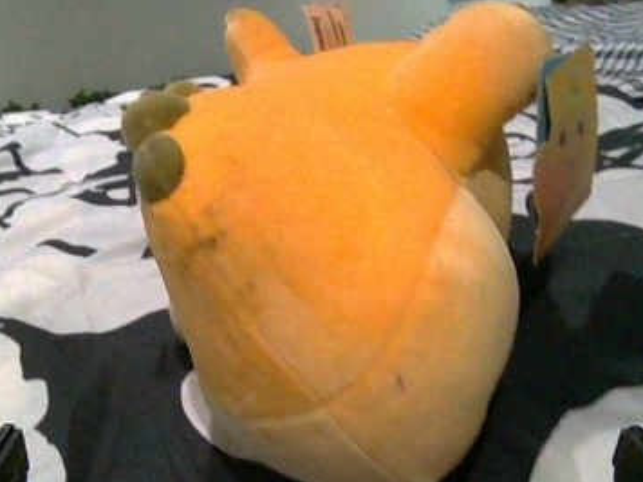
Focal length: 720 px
the spot at [62, 423] depth value (m): 0.250
depth to the spot at [439, 100] (m): 0.250
nearest pick (the spot at [354, 101], the spot at [251, 134]): spot at [251, 134]
the spot at [316, 203] z distance from camera (m): 0.180
